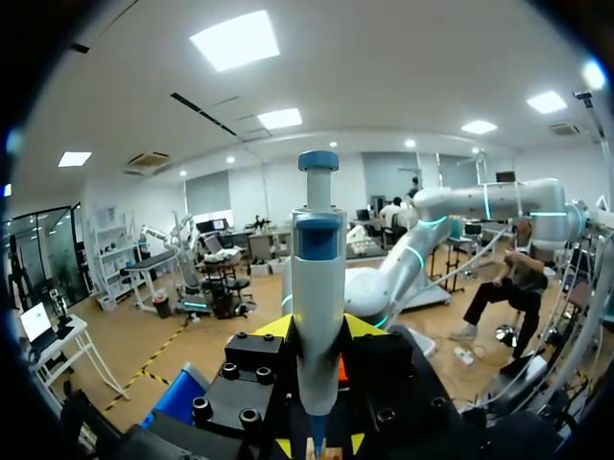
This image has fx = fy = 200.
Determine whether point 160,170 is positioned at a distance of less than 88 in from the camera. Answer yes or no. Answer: No
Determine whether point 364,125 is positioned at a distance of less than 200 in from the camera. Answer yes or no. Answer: Yes
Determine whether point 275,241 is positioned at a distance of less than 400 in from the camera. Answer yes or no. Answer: Yes
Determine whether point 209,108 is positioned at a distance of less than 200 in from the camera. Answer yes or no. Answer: Yes
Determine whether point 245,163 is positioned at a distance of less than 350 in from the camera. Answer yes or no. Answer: Yes
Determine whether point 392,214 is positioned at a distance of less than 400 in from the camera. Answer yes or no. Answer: Yes
